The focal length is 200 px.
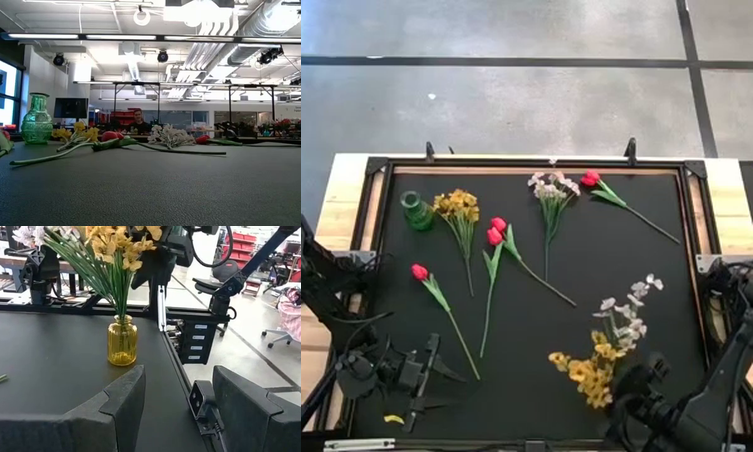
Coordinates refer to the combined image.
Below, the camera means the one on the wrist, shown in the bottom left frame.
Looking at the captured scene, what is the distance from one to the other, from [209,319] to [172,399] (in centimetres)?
44.7

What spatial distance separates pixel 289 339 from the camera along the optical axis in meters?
2.796

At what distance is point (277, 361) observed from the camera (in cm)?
233.3

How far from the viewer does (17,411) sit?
12.01 inches

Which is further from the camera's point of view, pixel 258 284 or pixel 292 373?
pixel 258 284

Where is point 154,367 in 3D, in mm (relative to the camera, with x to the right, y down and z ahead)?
(8, 60, 435)

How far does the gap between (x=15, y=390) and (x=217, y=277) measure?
3126 millimetres

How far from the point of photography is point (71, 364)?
16.39 inches

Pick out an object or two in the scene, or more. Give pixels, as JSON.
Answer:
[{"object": "yellow glass vase", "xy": [122, 340]}]

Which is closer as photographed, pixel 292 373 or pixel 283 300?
pixel 292 373

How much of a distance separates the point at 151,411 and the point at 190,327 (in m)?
0.448

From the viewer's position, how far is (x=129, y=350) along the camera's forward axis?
42.0cm

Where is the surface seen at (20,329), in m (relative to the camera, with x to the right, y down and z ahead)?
(-0.321, -0.022, 0.523)

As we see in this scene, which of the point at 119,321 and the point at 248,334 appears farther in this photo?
the point at 248,334

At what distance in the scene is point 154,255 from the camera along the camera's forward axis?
1.096 feet

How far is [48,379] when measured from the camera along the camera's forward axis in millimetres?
372

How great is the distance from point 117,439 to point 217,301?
2.350 ft

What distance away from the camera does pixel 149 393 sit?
0.362 m
